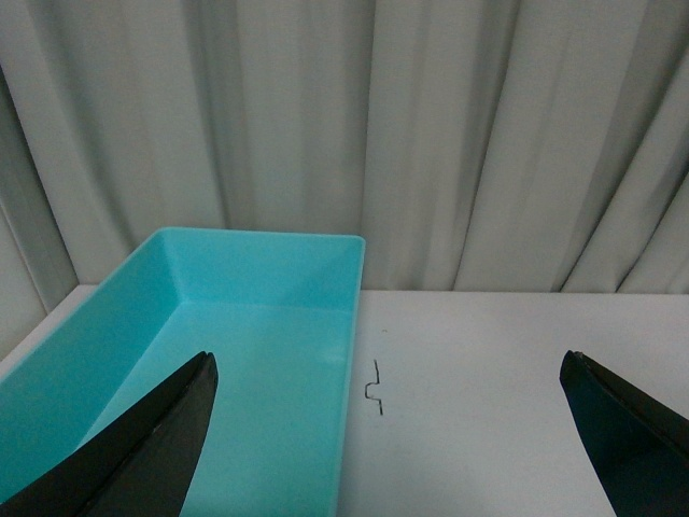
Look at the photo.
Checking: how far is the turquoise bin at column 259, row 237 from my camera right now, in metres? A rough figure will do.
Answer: About 0.50 metres
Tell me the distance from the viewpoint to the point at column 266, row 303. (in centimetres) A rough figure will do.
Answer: About 54 centimetres
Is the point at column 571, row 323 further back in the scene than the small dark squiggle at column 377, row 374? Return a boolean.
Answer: True
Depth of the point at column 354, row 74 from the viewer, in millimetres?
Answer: About 429 millimetres
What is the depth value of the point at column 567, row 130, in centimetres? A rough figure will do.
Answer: About 44 centimetres
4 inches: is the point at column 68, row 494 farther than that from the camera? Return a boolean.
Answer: False
